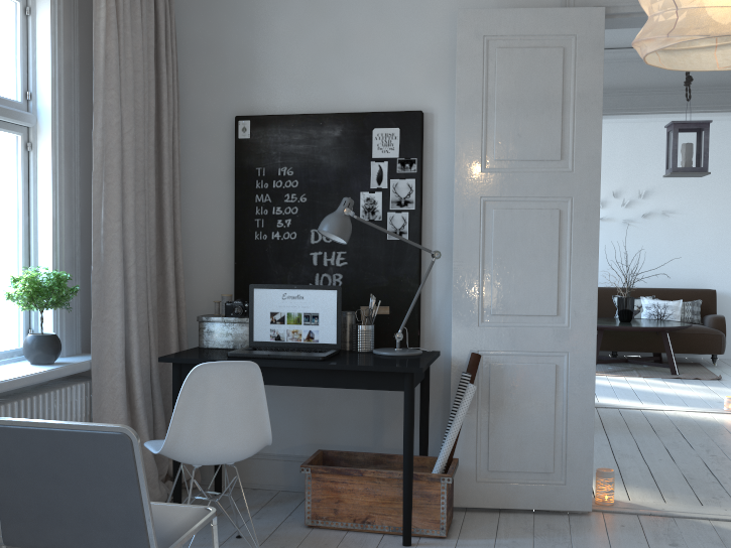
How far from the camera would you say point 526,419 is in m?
4.21

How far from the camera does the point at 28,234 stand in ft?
12.5

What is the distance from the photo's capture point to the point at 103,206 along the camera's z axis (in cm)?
382

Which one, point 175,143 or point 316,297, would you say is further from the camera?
point 175,143

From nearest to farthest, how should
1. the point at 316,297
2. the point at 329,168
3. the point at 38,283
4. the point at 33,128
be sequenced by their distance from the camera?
the point at 38,283 < the point at 33,128 < the point at 316,297 < the point at 329,168

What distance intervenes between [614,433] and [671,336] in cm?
416

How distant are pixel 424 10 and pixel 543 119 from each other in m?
0.80

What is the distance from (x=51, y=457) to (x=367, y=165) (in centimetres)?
254

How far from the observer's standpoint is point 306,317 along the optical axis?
413 centimetres

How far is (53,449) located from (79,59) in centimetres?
233

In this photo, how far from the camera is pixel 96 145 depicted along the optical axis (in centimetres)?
374

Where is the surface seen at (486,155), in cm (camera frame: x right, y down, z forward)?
(56, -55, 420)

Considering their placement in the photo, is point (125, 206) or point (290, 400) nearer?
point (125, 206)

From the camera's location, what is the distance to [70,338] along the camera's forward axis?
3.93 meters

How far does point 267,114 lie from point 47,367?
5.73 ft

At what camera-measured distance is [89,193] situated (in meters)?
4.13

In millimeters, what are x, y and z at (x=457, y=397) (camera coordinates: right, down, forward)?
(415, 561, 4066)

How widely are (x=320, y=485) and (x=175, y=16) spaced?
250 cm

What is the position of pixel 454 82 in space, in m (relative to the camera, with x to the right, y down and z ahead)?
(0.42, -0.92, 4.36)

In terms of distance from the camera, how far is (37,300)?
140 inches

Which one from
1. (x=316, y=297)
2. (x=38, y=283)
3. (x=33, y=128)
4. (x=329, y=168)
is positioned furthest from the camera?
(x=329, y=168)

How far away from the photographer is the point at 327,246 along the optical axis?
14.6ft

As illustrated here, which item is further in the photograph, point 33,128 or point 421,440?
point 421,440
